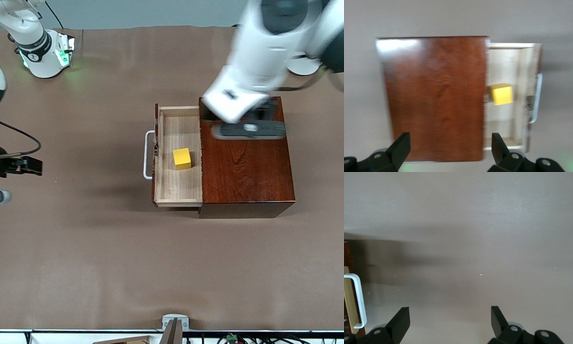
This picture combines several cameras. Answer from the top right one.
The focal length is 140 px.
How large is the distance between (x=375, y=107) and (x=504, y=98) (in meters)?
0.519

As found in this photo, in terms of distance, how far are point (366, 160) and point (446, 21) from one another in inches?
19.53

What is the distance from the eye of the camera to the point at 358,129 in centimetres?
60.5

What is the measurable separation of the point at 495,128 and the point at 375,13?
1.941 feet

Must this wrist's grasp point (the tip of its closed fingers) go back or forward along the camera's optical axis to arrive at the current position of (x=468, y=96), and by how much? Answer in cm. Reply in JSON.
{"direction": "forward", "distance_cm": 18.6}

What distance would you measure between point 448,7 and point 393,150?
0.507 metres

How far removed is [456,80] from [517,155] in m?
0.251

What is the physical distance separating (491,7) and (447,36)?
0.916 ft

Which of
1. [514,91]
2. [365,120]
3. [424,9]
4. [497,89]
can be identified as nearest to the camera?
[497,89]

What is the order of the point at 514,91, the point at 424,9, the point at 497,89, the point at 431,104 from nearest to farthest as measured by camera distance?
the point at 431,104
the point at 497,89
the point at 514,91
the point at 424,9

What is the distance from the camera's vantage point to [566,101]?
58.3 cm

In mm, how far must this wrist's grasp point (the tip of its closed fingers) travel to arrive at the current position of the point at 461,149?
250

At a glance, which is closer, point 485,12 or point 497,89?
point 497,89

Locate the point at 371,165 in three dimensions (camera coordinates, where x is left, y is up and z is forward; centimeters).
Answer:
(6.0, -5.3, 9.4)

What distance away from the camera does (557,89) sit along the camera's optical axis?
0.569 metres

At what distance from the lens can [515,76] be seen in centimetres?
44.0

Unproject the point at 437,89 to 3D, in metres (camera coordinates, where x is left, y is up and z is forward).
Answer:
(0.054, -0.006, 0.345)

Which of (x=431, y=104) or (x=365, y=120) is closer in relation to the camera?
(x=431, y=104)

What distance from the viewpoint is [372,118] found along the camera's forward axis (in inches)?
23.35

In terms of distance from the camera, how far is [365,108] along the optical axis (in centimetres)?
58.3

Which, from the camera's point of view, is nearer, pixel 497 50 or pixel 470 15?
pixel 497 50

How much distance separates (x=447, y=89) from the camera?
1.132ft

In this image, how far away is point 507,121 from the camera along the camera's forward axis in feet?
1.553

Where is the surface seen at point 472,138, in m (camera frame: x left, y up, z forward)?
(-0.037, -0.139, 0.380)

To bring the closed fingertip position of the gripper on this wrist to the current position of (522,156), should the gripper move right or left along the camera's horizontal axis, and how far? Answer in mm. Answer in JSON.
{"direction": "right", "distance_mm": 58}

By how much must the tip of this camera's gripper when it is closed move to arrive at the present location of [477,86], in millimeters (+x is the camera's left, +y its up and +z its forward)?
(-56, 65, 180)

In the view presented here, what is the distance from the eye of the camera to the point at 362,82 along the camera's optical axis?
0.555 metres
